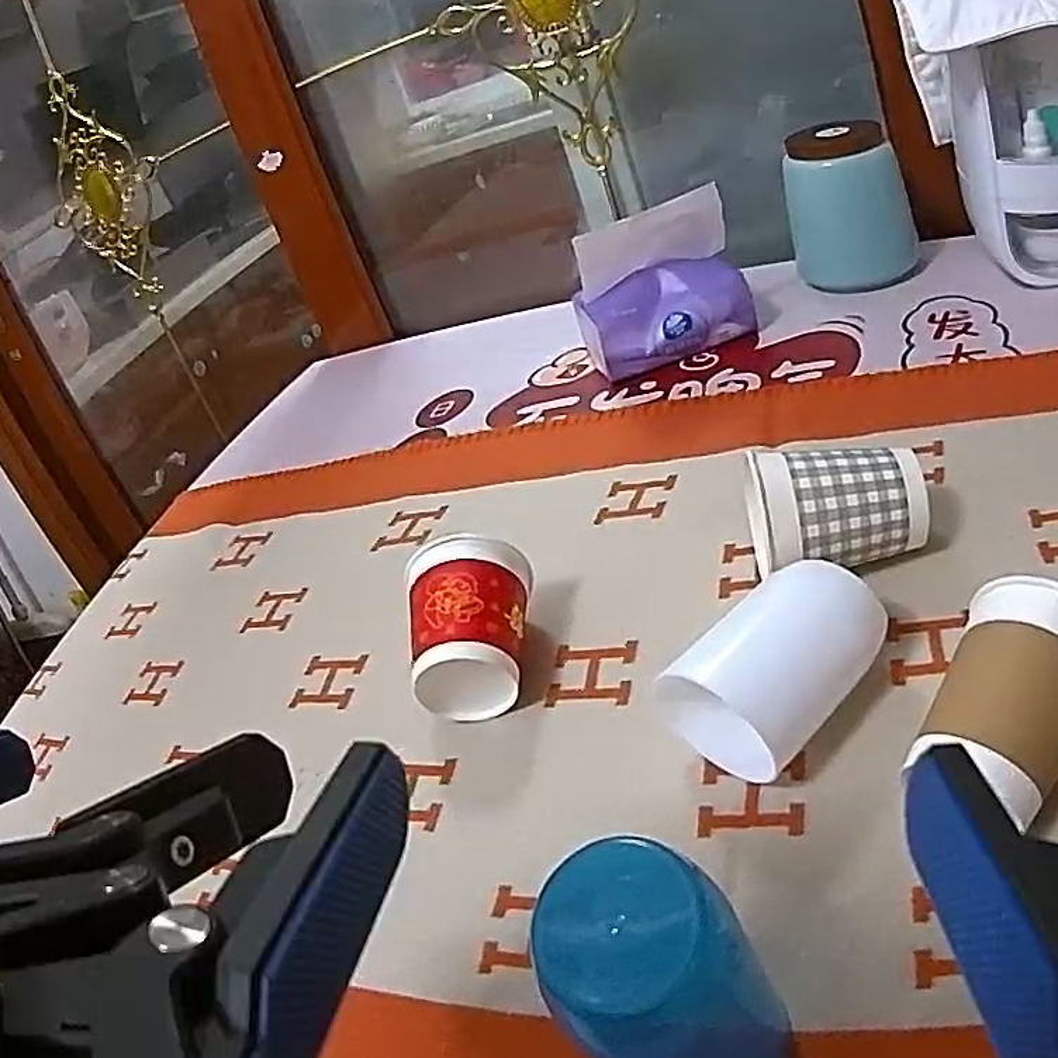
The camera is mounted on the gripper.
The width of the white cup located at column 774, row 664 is sixty-two millimetres.
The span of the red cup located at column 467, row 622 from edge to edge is sixty-one millimetres.
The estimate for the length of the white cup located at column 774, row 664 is one hundred six millimetres.
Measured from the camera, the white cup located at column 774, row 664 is three hundred forty-five millimetres away.
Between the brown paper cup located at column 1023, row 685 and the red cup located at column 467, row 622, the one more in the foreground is the brown paper cup.
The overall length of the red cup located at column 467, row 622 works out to ninety-seven millimetres.
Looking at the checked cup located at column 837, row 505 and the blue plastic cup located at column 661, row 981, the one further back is the checked cup.
